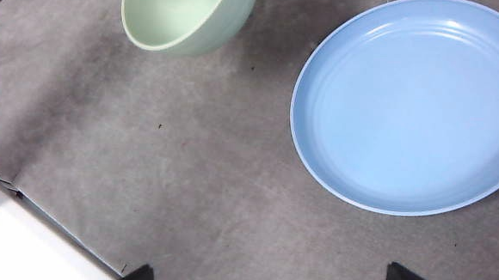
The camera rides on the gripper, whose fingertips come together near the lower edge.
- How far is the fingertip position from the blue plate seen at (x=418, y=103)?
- about 0.270 meters
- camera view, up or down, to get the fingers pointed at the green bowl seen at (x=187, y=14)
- up
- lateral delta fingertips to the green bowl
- 0.081 meters to the left
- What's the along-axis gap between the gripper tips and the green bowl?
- about 0.315 meters
